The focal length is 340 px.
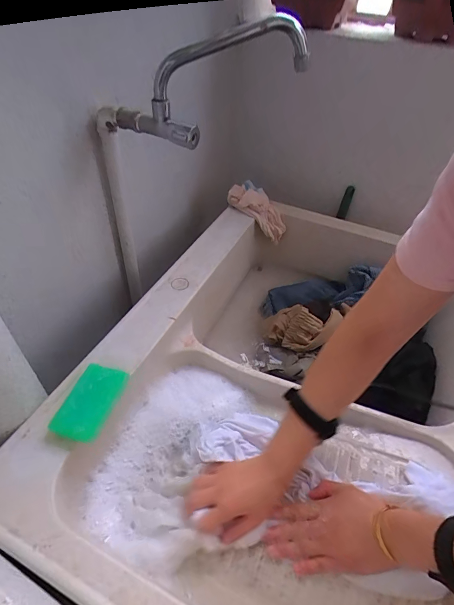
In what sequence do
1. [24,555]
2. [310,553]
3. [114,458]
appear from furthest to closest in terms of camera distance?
[114,458] → [310,553] → [24,555]

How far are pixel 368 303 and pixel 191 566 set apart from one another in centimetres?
39.9

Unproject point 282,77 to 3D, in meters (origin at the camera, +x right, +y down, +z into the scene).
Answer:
(0.117, -0.476, 0.712)

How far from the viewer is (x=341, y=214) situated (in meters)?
0.896

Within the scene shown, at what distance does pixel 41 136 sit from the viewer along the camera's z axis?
51.4 centimetres

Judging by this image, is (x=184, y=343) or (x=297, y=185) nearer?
(x=184, y=343)

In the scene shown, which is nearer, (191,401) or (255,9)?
(191,401)

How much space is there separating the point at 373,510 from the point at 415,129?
2.582 ft

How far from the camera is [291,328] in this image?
0.721 meters

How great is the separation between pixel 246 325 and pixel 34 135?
0.583 m

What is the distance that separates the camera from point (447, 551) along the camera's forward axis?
1.025 feet

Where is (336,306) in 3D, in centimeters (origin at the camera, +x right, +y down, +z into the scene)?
(25.3, 0.9, 78.0)

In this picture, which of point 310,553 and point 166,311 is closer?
point 310,553

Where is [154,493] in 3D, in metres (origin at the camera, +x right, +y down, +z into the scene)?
(-0.106, 0.279, 0.493)

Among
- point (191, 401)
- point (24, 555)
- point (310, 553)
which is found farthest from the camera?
point (191, 401)

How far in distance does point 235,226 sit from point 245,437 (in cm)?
48.3

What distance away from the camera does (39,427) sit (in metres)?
0.445

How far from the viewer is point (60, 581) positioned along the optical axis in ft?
1.098

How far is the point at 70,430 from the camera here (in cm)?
42.3

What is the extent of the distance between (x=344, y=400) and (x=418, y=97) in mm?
709

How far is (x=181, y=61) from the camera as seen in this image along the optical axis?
42.0cm

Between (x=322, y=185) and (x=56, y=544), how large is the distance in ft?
3.085

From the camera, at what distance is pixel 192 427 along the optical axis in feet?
1.838
